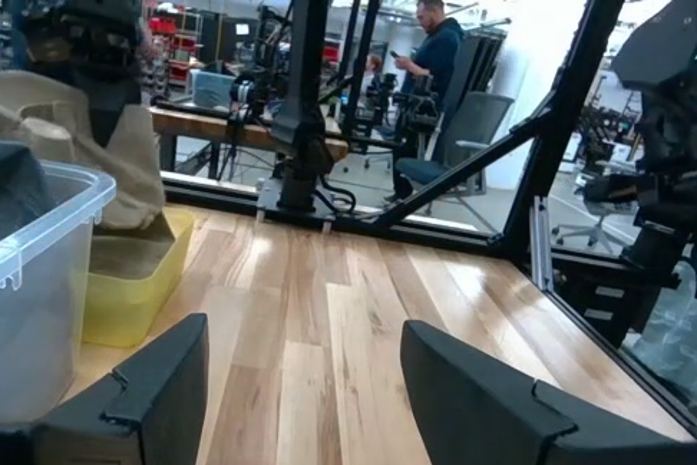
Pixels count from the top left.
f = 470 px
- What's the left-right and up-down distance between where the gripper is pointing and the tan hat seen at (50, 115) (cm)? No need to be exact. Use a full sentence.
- Lining up the fingers on the tan hat seen at (50, 115) means moving them 23 centimetres left and 4 centimetres up.
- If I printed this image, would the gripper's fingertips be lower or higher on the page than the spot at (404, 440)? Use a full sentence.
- The gripper's fingertips are higher in the image.
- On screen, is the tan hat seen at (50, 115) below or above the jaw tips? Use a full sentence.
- In the picture, the tan hat seen at (50, 115) is above the jaw tips.
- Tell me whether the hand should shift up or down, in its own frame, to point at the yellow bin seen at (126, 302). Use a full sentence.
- For pointing at the yellow bin seen at (126, 302), the required vertical shift in gripper coordinates is down.
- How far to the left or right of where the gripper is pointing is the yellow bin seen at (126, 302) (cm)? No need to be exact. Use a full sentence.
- The off-center distance of the yellow bin seen at (126, 302) from the gripper centerline is 14 centimetres left.
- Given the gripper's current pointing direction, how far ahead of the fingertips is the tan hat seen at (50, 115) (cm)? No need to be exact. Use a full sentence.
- Projected onto the approach axis, the distance from the fingertips to the tan hat seen at (50, 115) comes to 35 centimetres.
